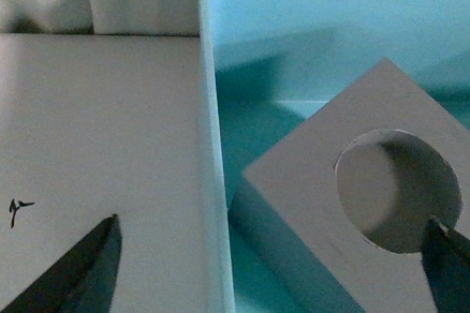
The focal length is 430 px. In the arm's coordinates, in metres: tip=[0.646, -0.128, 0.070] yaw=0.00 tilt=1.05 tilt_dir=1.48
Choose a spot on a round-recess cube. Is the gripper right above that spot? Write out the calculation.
Round-recess cube: pixel (397, 221)
Where the gripper would land: (230, 259)
Offset right in the image ≈ 0.072 m
Offset up in the image ≈ 0.023 m
Image right, in the arm's axes = (cos(yaw), sin(yaw)) = (cos(0.00), sin(0.00)) = (1.000, 0.000)
Image up, in the arm's axes = (-sin(yaw), cos(yaw)) = (0.000, 1.000)
Move = offset right × image right + offset up × image up = 0.072 × (1.000, 0.000) + 0.023 × (0.000, 1.000) = (0.072, 0.023) m
Target = tip + move = (0.646, -0.128) + (0.072, 0.023) = (0.718, -0.105) m
Distance to move = √(0.072² + 0.023²) = 0.076 m
Lined up (within 0.02 m)? 0.076 ≥ 0.02, so no
